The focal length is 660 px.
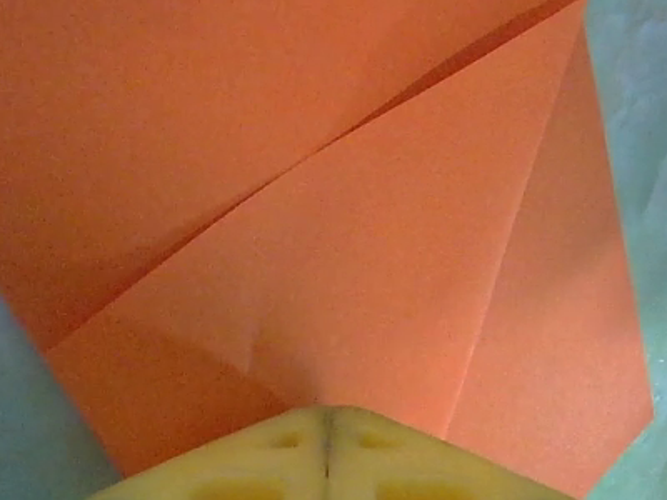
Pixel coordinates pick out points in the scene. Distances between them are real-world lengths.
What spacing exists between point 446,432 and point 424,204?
41mm

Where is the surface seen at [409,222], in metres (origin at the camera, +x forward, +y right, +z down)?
(0.097, 0.011, -0.004)

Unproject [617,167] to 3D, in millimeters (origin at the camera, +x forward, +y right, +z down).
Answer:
(125, 54, -16)

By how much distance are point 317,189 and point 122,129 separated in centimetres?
2.7

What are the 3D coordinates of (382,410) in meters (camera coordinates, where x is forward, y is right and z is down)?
(0.104, 0.008, 0.025)

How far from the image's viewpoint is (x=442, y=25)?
93 mm

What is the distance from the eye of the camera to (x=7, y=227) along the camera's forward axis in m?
0.067

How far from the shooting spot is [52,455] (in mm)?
75

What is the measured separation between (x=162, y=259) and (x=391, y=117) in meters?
0.037

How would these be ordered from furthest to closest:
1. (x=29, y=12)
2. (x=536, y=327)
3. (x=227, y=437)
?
(x=536, y=327) > (x=227, y=437) > (x=29, y=12)

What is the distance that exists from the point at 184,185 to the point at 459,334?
0.179ft

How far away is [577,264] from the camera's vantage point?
0.407 ft

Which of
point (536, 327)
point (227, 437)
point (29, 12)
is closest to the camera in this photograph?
point (29, 12)

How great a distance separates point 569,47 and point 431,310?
0.051 metres

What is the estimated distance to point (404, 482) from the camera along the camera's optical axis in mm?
73

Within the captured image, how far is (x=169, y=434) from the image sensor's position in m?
0.083

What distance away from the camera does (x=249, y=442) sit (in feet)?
0.265

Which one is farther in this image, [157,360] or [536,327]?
[536,327]

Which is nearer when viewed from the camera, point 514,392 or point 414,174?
point 414,174

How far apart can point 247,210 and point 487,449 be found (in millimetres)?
68

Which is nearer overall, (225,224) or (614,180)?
(225,224)

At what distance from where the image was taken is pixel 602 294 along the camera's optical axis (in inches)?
5.17

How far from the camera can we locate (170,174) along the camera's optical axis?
2.96 inches
